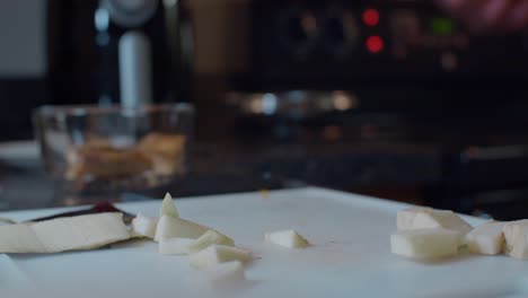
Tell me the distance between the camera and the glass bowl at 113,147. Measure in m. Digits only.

1.12

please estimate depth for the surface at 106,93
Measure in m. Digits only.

1.42

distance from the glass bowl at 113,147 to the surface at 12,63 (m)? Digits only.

0.36

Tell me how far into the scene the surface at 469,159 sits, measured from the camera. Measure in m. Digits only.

1.29

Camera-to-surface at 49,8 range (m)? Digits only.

1.42

